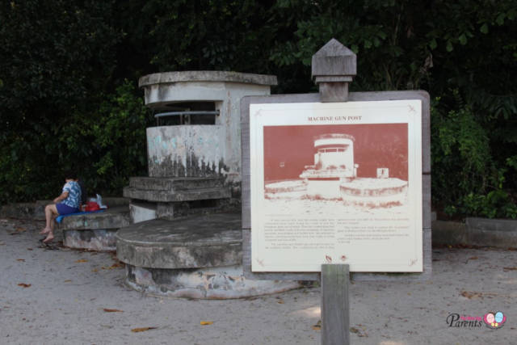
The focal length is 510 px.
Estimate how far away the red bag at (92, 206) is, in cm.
776.4
